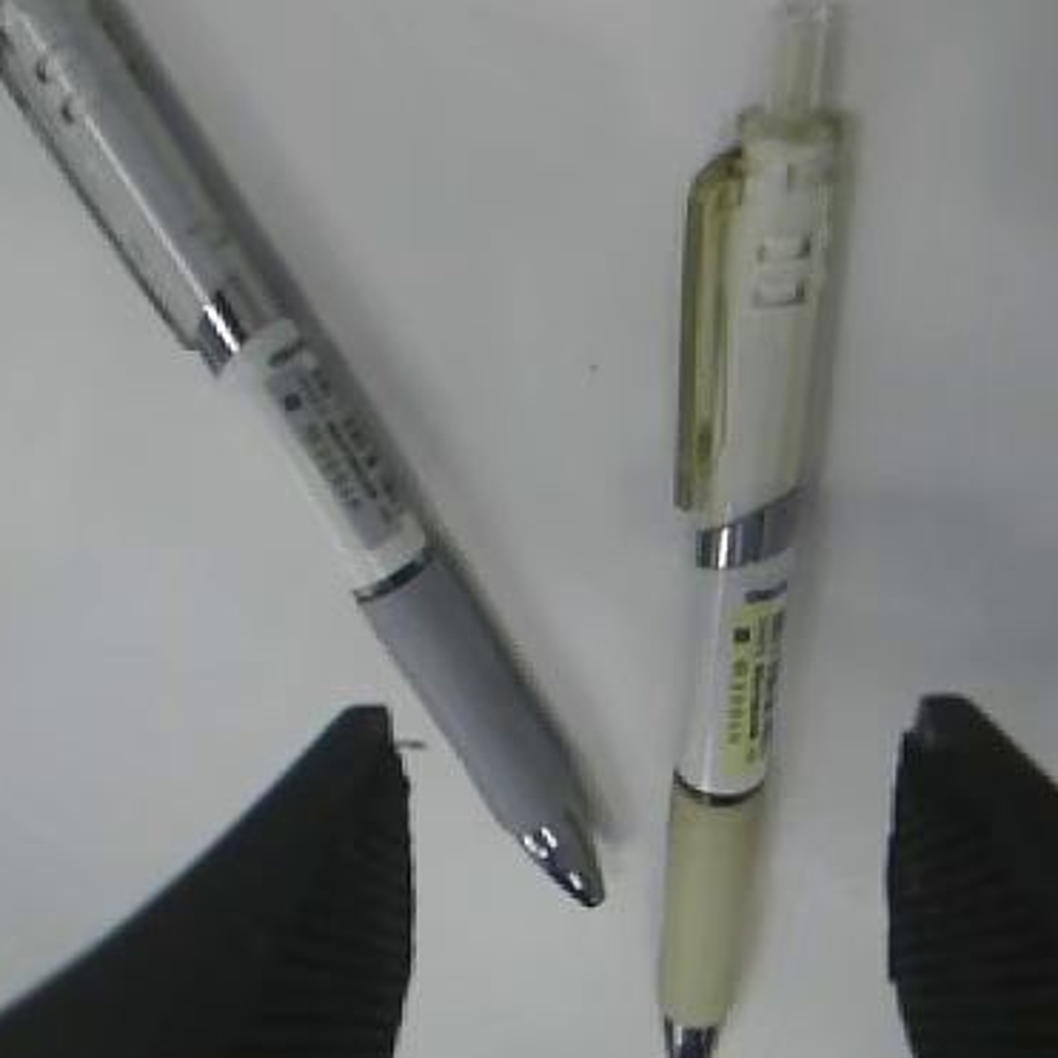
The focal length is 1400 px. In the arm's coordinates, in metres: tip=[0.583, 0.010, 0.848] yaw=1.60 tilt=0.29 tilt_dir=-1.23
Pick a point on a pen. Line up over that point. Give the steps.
Pen: pixel (754, 252)
Where the gripper would land: (743, 486)
Offset right in the picture ≈ -0.001 m
Offset up in the picture ≈ 0.027 m
Picture right, in the arm's axes = (cos(yaw), sin(yaw)) = (cos(1.60), sin(1.60)) = (-0.029, 1.000)
Picture up, in the arm's axes = (-sin(yaw), cos(yaw)) = (-1.000, -0.029)
Move = offset right · picture right + offset up · picture up = -0.001 · (-0.029, 1.000) + 0.027 · (-1.000, -0.029) = (-0.027, -0.002) m
New position = tip + move = (0.583, 0.010) + (-0.027, -0.002) = (0.556, 0.008) m
Length of the move = √((-0.027)² + (-0.002)²) = 0.027 m
Lined up already (within 0.02 m)? 0.027 ≥ 0.02, so no
